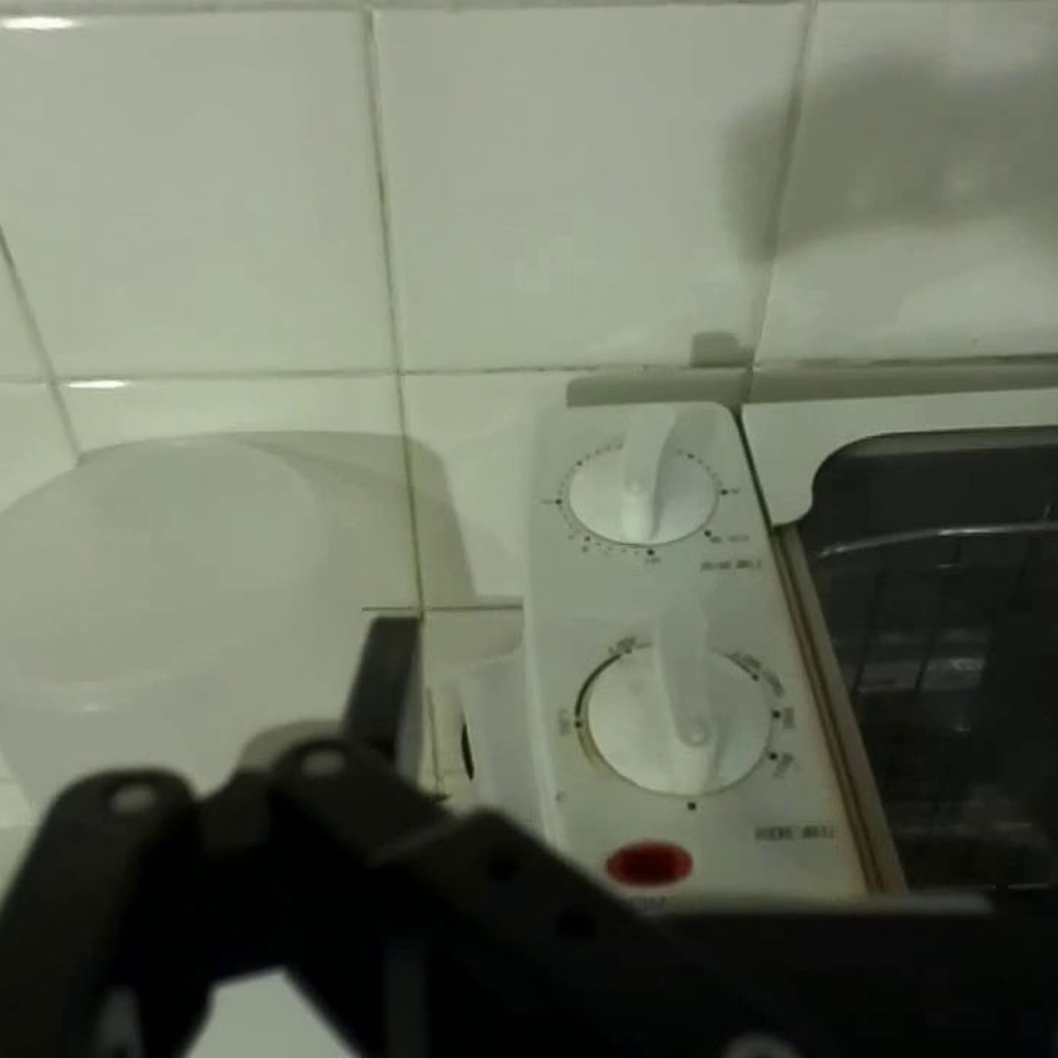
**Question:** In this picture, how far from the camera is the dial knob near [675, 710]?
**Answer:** about 23 cm

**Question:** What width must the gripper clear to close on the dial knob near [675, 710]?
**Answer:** about 4 cm

